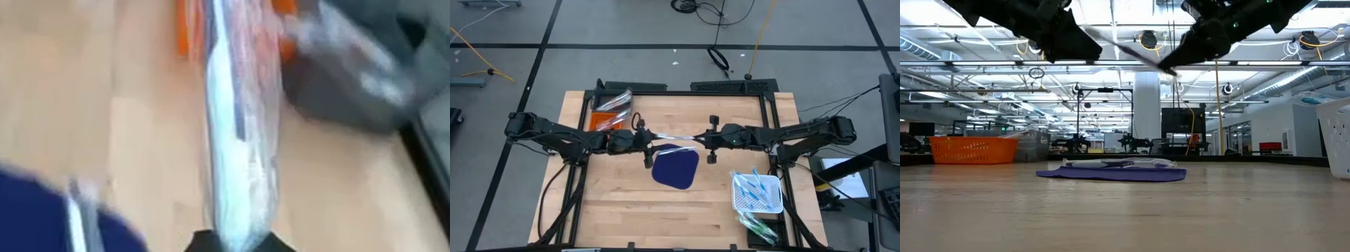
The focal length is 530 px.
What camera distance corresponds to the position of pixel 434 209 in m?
0.485

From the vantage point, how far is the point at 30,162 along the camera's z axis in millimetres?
333

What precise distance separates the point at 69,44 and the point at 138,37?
7.2 cm

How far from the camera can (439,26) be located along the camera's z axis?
3.269m

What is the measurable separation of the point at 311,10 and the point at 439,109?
2268mm

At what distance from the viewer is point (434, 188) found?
0.494 m

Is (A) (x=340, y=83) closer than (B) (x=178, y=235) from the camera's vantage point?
No

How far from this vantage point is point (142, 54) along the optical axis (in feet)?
1.537

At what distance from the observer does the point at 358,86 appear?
1.593 feet

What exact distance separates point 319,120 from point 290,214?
0.132 m

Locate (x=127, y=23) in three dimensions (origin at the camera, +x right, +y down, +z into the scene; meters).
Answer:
(-0.093, -0.095, 0.490)

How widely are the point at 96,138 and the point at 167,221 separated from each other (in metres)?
0.083

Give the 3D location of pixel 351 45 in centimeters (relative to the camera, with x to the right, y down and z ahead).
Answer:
(11.6, -7.3, 50.4)

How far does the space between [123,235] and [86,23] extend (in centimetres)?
22.3

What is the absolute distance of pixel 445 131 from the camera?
2449mm

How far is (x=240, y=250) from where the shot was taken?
0.097 m

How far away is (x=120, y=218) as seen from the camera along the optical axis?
1.083 ft

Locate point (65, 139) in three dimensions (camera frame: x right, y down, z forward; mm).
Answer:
(-113, 10, 359)

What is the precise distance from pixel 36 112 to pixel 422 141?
36.5 cm
